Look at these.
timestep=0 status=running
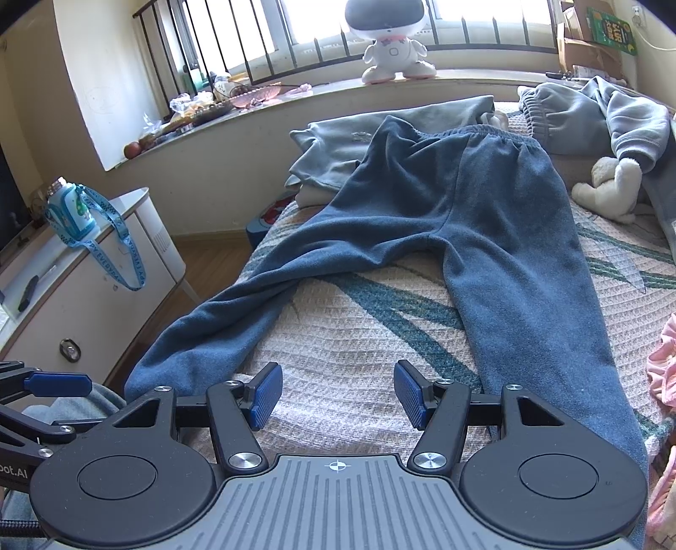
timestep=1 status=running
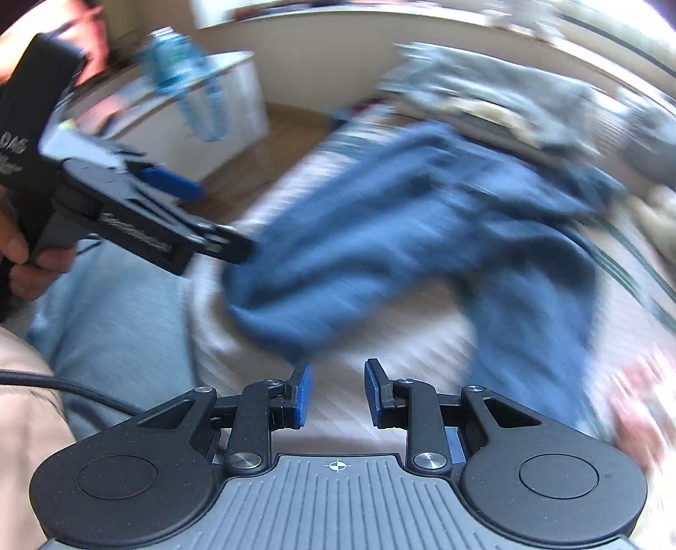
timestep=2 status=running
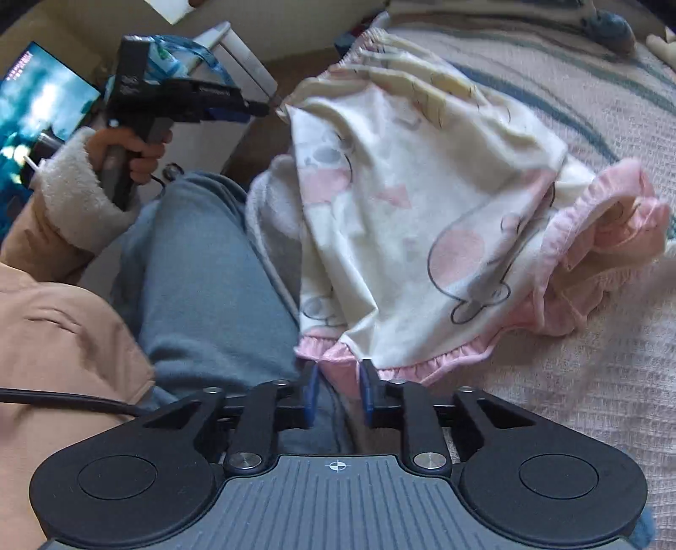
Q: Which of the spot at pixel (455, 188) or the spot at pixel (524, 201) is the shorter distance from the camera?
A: the spot at pixel (524, 201)
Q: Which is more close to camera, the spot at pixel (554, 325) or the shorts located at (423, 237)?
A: the spot at pixel (554, 325)
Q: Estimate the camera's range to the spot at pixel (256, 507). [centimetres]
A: 4.3 centimetres
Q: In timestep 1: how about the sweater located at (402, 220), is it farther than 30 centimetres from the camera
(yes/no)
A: no
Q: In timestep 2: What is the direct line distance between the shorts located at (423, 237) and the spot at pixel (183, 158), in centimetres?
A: 63.7 centimetres
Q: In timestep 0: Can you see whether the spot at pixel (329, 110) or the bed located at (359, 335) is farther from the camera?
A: the spot at pixel (329, 110)
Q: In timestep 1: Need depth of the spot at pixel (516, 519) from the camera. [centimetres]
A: 3.6 centimetres
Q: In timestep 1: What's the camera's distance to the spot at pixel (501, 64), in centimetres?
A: 34.8 centimetres
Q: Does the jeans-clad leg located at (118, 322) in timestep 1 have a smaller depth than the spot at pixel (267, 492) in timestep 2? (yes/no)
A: no
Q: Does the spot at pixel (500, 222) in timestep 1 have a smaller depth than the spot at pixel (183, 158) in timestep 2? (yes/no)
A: yes
